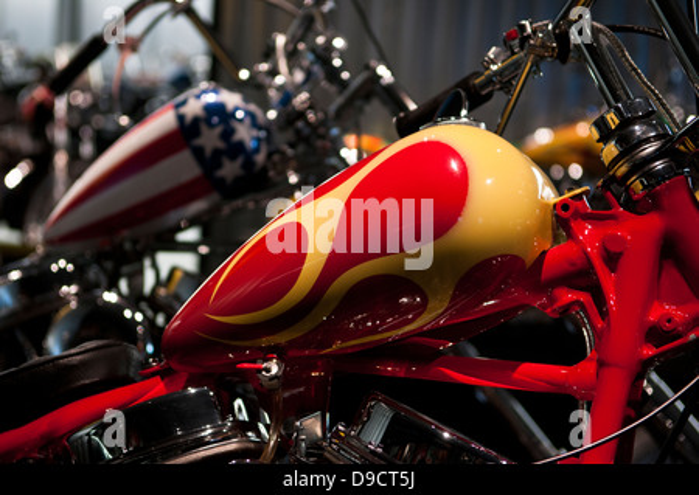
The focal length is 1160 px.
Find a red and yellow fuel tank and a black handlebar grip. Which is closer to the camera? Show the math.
Red and yellow fuel tank: at (375, 255), depth ≈ 117.6 cm
Black handlebar grip: at (437, 101), depth ≈ 136.9 cm
Compare the depths: 117.6 < 136.9
Closer: red and yellow fuel tank
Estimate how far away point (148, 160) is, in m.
1.80
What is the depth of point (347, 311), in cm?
119.4
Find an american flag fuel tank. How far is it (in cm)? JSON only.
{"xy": [166, 171], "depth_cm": 179.9}
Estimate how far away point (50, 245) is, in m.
1.90
